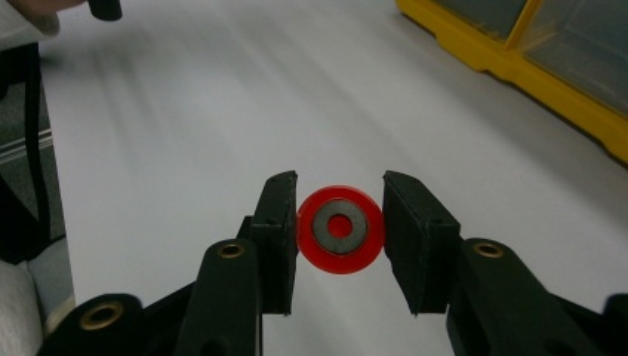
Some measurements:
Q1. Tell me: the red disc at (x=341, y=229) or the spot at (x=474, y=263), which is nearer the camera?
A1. The spot at (x=474, y=263).

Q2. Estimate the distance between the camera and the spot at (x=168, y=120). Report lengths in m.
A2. 0.262 m.

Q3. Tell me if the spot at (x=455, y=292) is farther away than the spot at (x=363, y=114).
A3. No.

